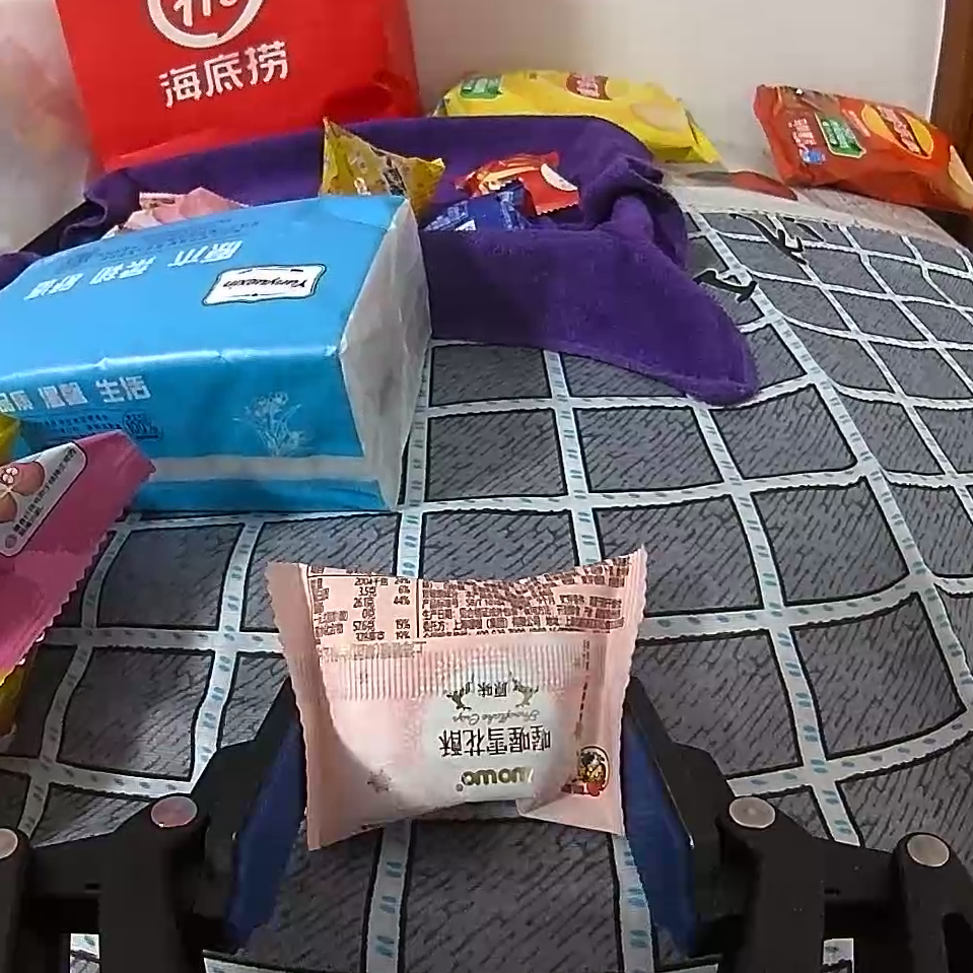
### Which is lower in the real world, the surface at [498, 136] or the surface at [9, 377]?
surface at [498, 136]

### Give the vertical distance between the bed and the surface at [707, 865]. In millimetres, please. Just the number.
35

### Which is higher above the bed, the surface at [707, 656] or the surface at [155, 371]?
surface at [155, 371]

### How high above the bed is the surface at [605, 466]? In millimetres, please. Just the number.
0

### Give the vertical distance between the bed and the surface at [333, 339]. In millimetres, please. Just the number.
52

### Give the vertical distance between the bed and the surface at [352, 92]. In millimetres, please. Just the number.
66

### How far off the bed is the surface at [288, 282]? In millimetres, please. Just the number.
57

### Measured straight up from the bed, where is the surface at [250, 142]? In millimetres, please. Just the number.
44

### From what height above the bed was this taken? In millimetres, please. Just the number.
112

